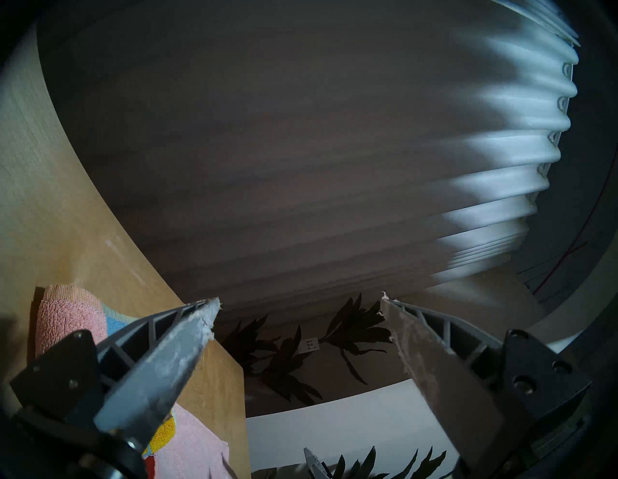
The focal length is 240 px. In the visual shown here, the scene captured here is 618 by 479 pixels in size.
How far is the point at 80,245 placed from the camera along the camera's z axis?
9.65 inches

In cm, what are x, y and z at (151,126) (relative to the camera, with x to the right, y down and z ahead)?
(-49.9, -36.2, 69.6)

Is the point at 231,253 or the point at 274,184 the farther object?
the point at 231,253

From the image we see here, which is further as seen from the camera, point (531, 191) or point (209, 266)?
point (531, 191)

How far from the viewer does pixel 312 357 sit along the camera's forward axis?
138.5 cm

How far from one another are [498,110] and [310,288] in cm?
134.7

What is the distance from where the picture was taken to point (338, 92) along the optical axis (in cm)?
75.3

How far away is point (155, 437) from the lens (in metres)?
0.208

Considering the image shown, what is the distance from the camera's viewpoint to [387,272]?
4.960 feet

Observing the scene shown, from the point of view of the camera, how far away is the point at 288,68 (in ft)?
2.217

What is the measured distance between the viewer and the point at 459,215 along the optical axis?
1.331 metres

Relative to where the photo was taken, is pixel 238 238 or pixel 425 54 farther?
pixel 238 238

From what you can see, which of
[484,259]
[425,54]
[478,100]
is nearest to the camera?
[425,54]

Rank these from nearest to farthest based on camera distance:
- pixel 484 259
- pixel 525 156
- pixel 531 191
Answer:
pixel 525 156 → pixel 531 191 → pixel 484 259

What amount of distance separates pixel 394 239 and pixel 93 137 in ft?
4.678

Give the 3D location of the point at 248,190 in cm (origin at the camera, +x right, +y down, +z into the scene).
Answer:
(-22.3, -18.8, 93.0)

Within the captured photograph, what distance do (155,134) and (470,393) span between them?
3.072ft

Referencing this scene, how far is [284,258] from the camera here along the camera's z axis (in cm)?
121.1

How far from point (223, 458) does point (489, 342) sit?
64.9 centimetres

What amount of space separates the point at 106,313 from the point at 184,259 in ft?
3.085

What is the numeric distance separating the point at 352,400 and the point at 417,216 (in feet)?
3.116

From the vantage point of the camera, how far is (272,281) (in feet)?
4.300

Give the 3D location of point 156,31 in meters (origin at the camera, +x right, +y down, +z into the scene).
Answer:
(-0.415, -0.580, 0.516)
